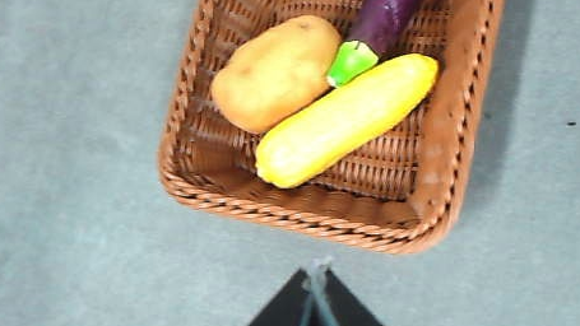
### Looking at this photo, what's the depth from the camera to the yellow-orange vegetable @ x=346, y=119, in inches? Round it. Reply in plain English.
Seen from the camera, the yellow-orange vegetable @ x=346, y=119 lies at a depth of 14in.

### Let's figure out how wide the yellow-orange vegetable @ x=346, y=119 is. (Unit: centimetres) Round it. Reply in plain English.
From the image, the width of the yellow-orange vegetable @ x=346, y=119 is estimated at 4cm.

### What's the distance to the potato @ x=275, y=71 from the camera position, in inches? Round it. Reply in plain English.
Along the camera's viewing axis, the potato @ x=275, y=71 is 14in out.

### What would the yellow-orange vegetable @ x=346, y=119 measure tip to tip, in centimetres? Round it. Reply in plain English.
The longest visible dimension of the yellow-orange vegetable @ x=346, y=119 is 13cm.

